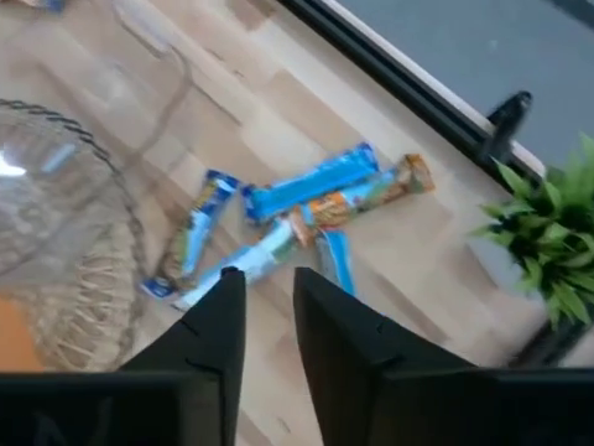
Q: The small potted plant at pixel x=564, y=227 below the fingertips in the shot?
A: no
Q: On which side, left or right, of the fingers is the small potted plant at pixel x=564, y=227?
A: right
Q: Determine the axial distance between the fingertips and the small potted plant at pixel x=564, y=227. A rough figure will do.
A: 6 in
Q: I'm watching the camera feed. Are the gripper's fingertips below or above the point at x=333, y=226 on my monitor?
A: below
